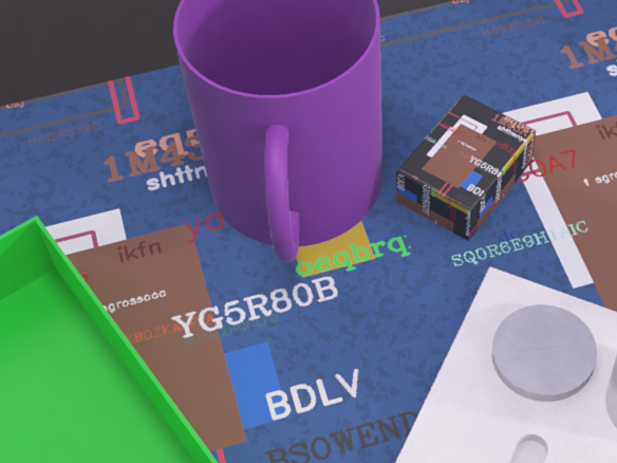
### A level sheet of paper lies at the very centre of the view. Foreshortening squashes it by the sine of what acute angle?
Roughly 54°

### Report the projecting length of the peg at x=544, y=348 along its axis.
Roughly 7mm

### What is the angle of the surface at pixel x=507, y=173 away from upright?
Roughly 1°

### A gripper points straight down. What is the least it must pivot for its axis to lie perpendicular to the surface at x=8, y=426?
Roughly 0°

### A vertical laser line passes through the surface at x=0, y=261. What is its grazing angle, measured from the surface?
Roughly 0°

